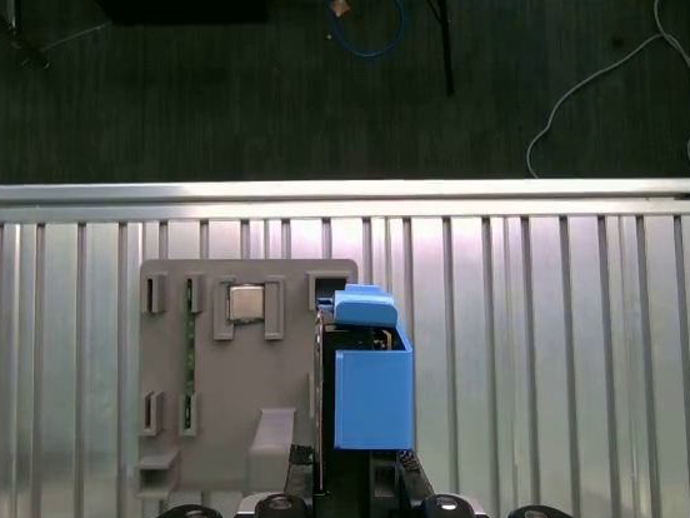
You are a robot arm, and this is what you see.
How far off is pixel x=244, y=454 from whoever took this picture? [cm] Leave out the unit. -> 45.6
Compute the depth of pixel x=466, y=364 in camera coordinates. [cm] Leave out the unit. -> 48.5
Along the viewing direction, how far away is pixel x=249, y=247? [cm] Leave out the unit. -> 47.8
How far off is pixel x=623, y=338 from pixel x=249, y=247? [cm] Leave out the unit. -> 38.0
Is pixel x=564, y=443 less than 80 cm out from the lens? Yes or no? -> Yes
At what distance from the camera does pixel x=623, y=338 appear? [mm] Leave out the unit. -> 498
